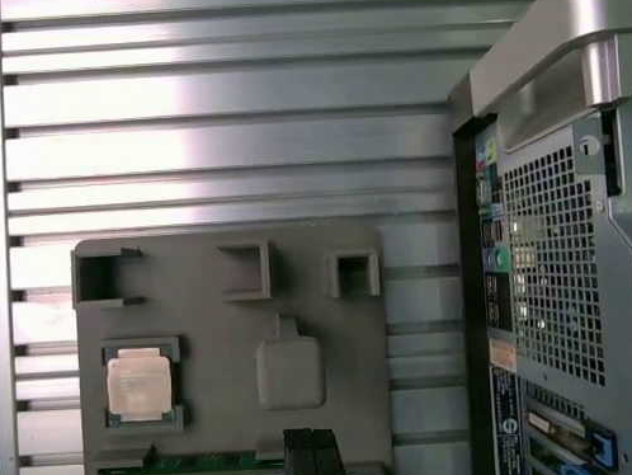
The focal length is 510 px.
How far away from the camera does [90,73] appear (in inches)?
14.31

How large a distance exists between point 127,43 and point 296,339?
27.2 cm

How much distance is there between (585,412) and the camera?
0.800 feet

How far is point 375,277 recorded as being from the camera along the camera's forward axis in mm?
322

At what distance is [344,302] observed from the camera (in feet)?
1.18

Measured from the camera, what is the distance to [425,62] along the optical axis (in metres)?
0.38

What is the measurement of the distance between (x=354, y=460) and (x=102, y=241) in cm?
23.8

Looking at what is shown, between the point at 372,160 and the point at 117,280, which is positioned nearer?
the point at 117,280

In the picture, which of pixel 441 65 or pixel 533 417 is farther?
pixel 441 65

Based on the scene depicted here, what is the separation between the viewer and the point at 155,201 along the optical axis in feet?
1.19

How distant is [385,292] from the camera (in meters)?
0.37

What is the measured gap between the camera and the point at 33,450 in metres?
0.34

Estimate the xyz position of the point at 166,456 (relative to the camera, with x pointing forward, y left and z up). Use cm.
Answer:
(34.1, 10.4, -15.3)

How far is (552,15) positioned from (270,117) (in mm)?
197

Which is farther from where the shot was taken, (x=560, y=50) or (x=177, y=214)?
(x=177, y=214)

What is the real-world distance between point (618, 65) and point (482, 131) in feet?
0.45

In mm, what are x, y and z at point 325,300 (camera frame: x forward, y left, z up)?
(359, -7, -45)

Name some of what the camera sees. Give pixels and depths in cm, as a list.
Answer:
- fixture [259, 321]: 35.4 cm
- cpu [138, 388]: 33.1 cm
